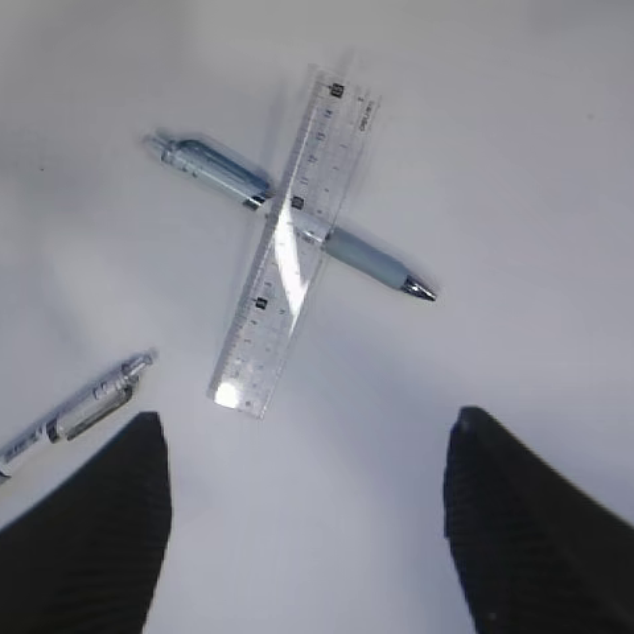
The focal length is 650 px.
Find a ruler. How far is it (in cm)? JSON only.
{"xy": [338, 118], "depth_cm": 28.8}
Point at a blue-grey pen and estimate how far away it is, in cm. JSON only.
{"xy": [106, 395], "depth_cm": 31.3}
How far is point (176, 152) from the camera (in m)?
0.294
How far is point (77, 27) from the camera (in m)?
0.299
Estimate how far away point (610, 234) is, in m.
0.280
